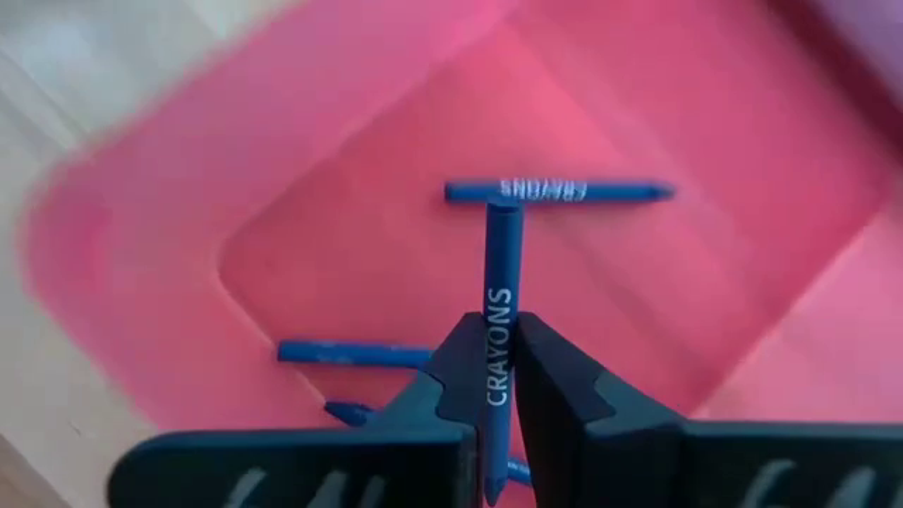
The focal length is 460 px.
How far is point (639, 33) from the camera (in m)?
0.190
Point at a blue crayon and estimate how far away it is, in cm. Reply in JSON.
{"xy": [522, 189], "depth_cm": 17.0}
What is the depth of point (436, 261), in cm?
17.0
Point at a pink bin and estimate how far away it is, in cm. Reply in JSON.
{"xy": [251, 226], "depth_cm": 16.2}
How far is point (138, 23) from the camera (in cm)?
16.3
